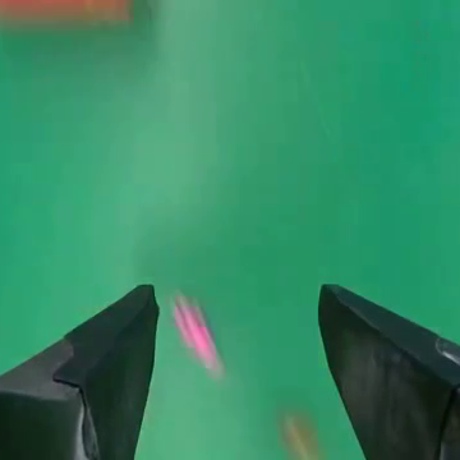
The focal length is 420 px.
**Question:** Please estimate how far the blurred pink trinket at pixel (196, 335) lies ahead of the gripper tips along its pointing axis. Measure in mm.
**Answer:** 124 millimetres

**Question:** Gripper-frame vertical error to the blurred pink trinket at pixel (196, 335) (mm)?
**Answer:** 92 millimetres down

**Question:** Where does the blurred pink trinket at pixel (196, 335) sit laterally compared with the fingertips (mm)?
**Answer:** 13 millimetres to the left

